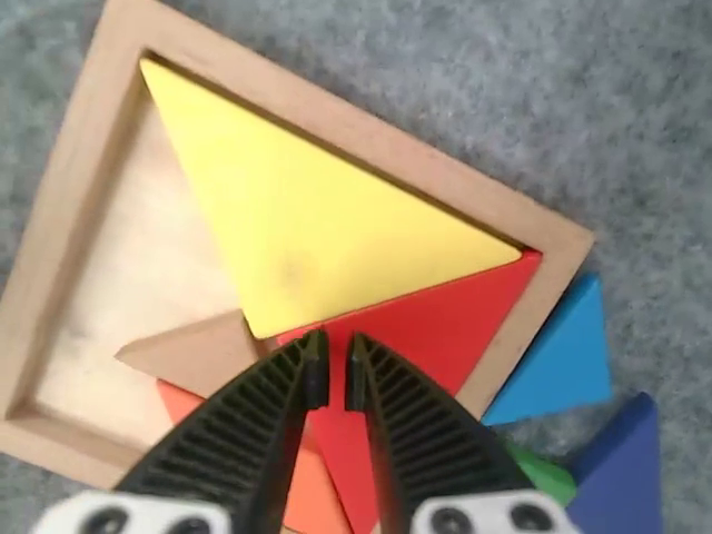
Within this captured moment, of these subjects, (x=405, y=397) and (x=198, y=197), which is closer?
(x=405, y=397)

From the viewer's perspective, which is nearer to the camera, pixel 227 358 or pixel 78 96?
pixel 78 96

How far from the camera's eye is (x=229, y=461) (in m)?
0.085

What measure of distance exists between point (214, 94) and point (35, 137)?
4.9cm

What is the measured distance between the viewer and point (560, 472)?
0.486 feet

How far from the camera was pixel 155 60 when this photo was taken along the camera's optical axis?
116mm

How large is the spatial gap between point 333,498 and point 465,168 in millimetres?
101

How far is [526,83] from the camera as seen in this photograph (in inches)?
4.91

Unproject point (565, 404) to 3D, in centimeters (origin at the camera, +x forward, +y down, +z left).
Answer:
(13.7, 3.8, -5.8)

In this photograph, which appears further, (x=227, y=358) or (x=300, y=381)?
(x=227, y=358)

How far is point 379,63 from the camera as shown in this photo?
0.123 metres

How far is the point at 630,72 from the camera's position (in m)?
0.124

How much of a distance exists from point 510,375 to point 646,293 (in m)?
0.044

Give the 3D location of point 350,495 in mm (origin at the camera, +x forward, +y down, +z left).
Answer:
(146, 67, 0)

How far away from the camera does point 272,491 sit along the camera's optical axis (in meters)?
0.088

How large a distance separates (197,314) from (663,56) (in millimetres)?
134

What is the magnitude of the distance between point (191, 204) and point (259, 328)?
0.119 feet

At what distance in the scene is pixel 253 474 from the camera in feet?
0.270

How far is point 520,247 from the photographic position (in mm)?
129

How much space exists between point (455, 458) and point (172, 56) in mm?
103

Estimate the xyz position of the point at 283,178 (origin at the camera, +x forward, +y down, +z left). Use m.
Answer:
(0.121, -0.020, 0.016)
